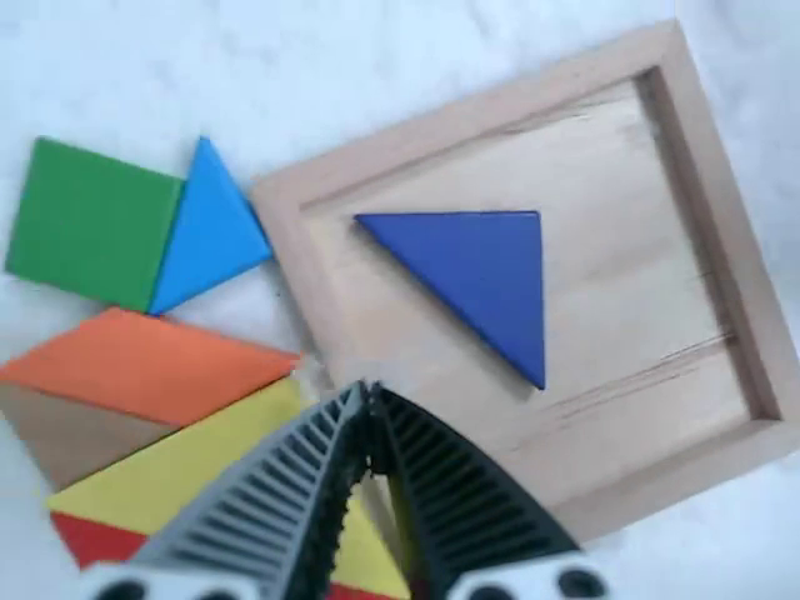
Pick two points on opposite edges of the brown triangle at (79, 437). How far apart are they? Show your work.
Physical size ≈ 2.3 cm
Edge pixels: (66, 487), (88, 405)
Size in pixels = sqrt((88 - 66)^2 + (487 - 405)^2) = 85 px
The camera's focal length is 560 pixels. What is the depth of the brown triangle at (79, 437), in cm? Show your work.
Depth = focal length * physical size / size in pixels = 560 * 2.3 / 85 = 15.2 cm
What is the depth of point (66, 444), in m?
0.143
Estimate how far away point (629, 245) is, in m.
0.158
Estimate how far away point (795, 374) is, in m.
0.161
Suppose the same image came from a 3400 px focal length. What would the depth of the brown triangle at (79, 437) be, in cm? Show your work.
Depth = focal length * physical size / size in pixels = 3400 * 2.3 / 85 = 92.0 cm
